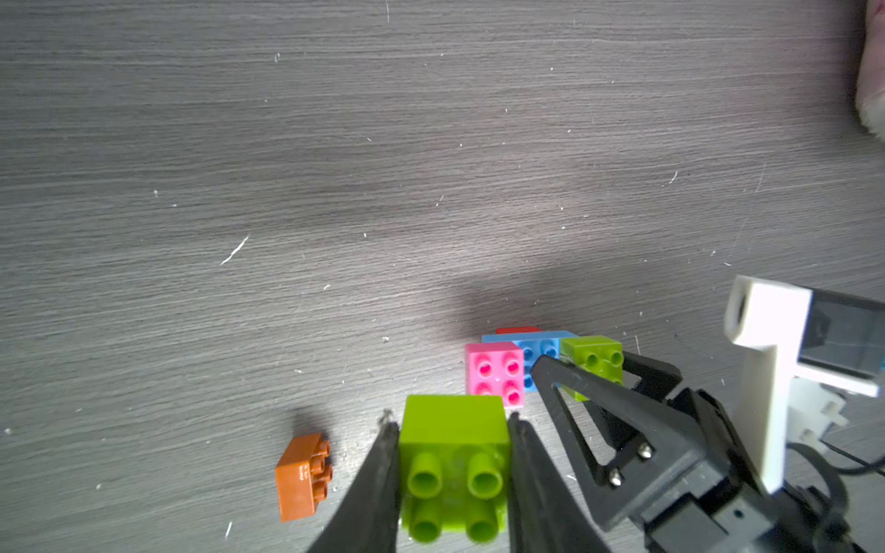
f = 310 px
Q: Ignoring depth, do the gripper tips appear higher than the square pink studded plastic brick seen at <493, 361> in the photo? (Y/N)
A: N.
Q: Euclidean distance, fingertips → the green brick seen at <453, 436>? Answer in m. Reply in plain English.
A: Straight-line range from the fingertips to the green brick seen at <453, 436>: 0.019m.
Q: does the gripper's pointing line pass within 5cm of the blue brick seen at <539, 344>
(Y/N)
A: N
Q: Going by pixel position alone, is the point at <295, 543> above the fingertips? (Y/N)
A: N.
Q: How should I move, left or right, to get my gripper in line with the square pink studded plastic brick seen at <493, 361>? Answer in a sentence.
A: The square pink studded plastic brick seen at <493, 361> is positioned to the gripper's right.
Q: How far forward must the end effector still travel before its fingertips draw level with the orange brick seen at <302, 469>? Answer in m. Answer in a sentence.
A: Looking down the gripper's axis, the fingertips are behind the orange brick seen at <302, 469> by 0.051m.
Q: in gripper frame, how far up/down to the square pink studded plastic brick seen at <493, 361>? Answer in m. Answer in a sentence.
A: The gripper's vertical error to the square pink studded plastic brick seen at <493, 361>, expressed in its own frame, is 0.034m down.
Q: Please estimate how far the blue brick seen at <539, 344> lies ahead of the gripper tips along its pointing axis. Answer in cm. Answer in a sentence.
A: The forward distance from the fingertips along the approach axis to the blue brick seen at <539, 344> is 9.5cm.
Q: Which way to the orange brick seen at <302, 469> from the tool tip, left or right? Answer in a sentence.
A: With the gripper as reference, the orange brick seen at <302, 469> sits to the left.
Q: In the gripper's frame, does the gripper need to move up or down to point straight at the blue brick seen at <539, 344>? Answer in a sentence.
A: To aim directly at the blue brick seen at <539, 344>, the end effector must shift, in its own frame, down.
